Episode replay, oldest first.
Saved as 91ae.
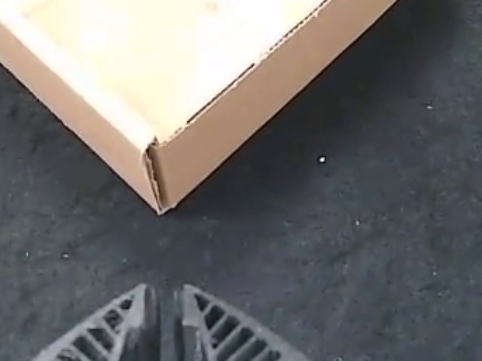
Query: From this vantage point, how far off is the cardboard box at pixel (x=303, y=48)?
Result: ~212 millimeters
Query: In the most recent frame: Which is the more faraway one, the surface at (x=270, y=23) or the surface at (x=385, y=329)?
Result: the surface at (x=270, y=23)
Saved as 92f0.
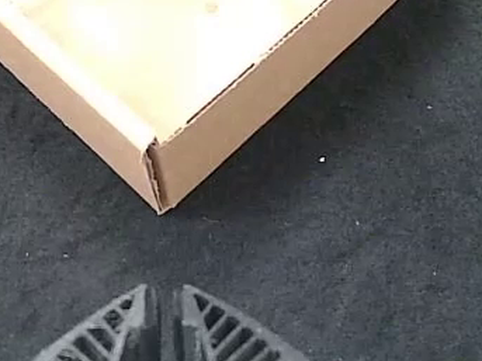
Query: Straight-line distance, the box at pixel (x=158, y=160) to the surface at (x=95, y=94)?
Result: ~26 millimeters
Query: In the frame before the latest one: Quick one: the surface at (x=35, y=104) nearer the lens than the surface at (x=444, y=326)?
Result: no
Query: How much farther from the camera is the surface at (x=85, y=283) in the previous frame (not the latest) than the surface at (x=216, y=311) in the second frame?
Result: 91 millimeters
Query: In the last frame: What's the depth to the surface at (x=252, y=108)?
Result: ~215 millimeters
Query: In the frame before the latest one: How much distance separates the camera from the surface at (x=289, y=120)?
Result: ~242 millimeters
